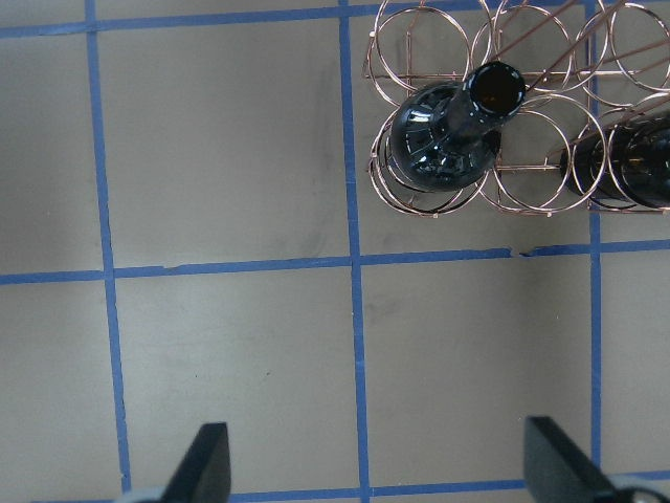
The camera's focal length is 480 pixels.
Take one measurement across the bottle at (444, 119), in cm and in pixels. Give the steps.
Real size ~ 6.5 cm
Edges: (406, 101), (499, 145)
Size in the image = sqrt((499 - 406)**2 + (145 - 101)**2) = 103 px
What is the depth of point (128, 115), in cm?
46.7
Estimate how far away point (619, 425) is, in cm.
49.0
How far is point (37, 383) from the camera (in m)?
0.487
